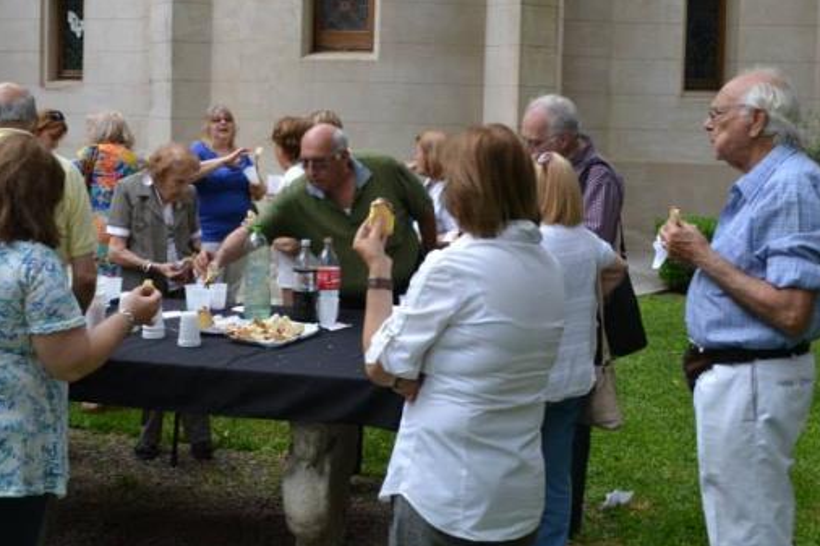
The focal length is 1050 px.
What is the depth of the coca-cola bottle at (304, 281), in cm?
493.9
